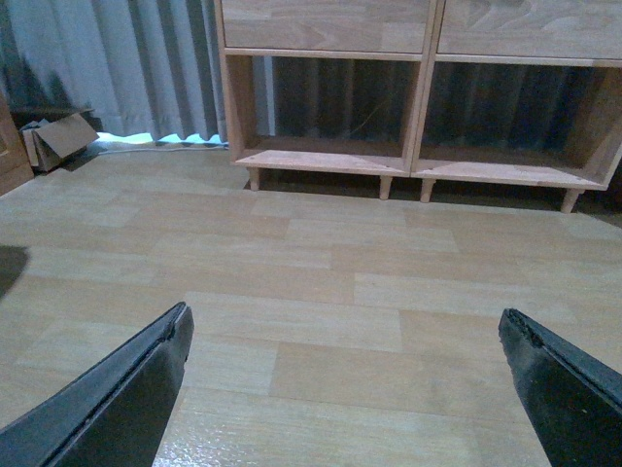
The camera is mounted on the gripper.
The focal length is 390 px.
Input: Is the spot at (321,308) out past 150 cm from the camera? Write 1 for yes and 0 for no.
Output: 0
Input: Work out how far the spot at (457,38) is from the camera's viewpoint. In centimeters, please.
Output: 104.8
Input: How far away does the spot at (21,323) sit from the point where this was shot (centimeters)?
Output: 81.1
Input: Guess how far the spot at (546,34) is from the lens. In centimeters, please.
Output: 101.2
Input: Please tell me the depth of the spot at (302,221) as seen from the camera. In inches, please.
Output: 46.9
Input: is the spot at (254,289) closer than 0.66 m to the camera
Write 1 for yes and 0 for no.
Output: 0
